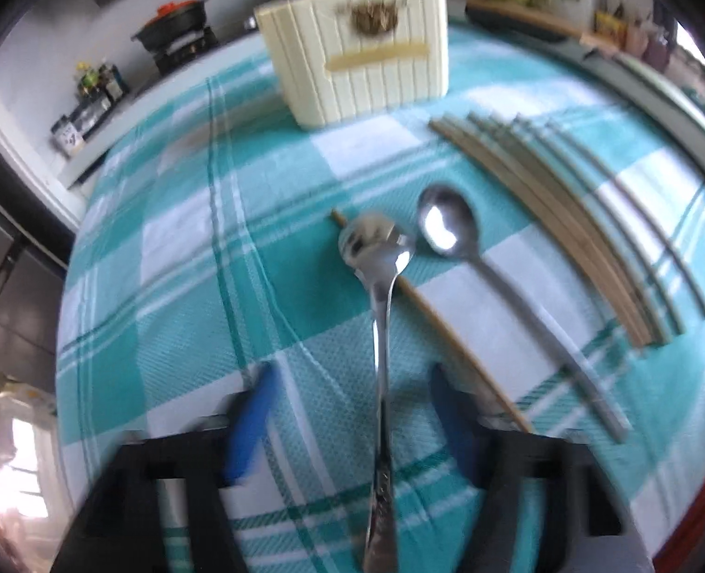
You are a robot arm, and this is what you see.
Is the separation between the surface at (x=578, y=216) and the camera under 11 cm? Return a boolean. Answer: False
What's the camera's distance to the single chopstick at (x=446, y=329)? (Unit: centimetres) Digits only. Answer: 13.3
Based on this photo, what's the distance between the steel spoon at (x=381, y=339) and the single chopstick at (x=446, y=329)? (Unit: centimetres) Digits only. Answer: 3.2
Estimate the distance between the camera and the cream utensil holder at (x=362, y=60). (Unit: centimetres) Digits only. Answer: 18.5
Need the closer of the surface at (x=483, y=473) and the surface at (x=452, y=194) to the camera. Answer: surface at (x=483, y=473)
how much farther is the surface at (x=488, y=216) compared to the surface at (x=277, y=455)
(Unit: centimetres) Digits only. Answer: 4.4
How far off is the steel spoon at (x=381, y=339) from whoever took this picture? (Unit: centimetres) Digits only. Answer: 13.1
